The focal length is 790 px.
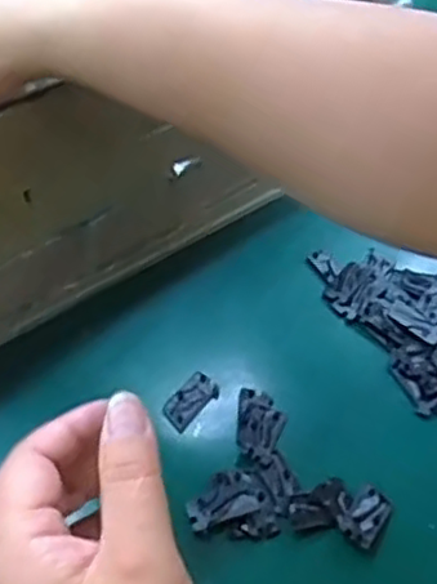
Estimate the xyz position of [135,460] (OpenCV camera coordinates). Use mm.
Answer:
(-30, 59, 292)

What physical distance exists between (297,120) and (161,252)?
0.221 m

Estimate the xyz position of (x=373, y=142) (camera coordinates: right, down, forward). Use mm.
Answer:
(58, -56, 292)

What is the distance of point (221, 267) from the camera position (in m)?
0.506

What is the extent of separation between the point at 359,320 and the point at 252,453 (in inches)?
4.53

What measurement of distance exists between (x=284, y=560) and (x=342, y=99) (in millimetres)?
231

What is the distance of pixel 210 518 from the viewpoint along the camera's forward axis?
1.320ft

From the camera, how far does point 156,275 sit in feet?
1.655

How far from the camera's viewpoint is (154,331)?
50.4 cm

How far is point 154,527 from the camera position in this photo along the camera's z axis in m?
0.281

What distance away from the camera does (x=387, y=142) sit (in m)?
0.290

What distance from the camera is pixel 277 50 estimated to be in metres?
0.279

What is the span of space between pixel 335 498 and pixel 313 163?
191mm

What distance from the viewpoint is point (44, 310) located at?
0.464 metres

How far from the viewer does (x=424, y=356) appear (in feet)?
1.554

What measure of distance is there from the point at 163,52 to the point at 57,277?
0.204 metres

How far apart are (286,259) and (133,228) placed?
9.9 cm

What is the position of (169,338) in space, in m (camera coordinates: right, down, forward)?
(-0.032, 0.028, 0.504)
